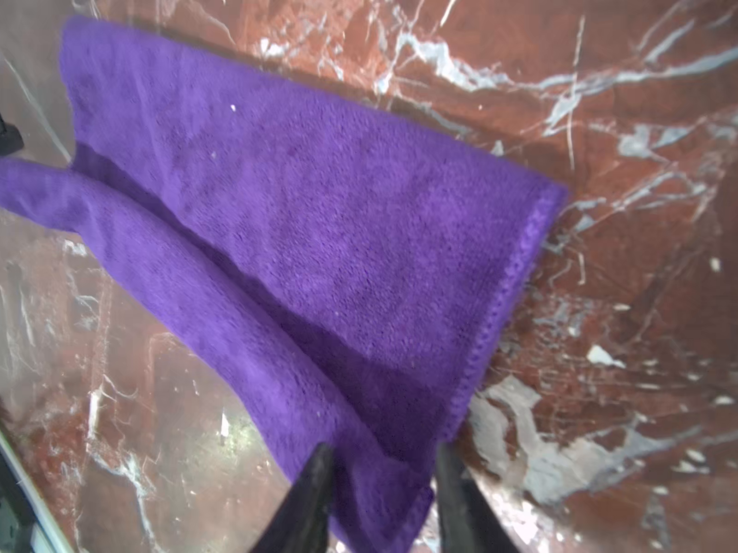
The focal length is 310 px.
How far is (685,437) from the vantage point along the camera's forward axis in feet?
0.274

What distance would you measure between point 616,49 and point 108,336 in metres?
0.309

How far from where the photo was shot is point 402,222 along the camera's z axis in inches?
4.27

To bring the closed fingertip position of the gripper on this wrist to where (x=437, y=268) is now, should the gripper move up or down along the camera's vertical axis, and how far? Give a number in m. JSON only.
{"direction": "up", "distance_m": 0.053}

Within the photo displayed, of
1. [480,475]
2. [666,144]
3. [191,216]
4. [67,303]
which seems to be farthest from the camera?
[67,303]

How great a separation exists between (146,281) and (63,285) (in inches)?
6.49

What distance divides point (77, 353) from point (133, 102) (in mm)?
187

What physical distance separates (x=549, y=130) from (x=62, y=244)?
1.125 ft

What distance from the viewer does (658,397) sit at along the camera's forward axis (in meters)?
0.086

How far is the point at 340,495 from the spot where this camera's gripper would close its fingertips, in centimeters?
1.9

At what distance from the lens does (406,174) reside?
0.347 feet

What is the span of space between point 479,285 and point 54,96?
0.366 meters

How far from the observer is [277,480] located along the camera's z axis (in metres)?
0.152

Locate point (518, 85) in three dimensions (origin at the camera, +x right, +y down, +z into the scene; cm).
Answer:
(5.0, -6.0, 10.3)

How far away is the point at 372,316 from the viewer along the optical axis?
0.384 ft

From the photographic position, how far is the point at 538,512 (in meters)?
0.100

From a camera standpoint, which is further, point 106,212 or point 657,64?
point 106,212

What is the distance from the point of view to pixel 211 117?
0.150 meters

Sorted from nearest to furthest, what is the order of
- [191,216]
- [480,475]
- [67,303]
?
1. [480,475]
2. [191,216]
3. [67,303]

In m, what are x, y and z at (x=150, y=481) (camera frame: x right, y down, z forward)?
(-0.138, 0.122, 0.202)

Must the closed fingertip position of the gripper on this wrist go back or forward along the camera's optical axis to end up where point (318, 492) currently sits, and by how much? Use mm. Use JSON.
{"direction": "back", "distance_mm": 20}

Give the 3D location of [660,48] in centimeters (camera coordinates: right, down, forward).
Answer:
(8.3, -6.1, 8.6)

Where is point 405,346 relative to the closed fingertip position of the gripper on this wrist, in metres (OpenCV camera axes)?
(0.011, -0.027, 0.018)

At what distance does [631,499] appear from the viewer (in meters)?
0.089

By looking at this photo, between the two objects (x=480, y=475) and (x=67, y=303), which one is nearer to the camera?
(x=480, y=475)

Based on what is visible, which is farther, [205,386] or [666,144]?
[205,386]
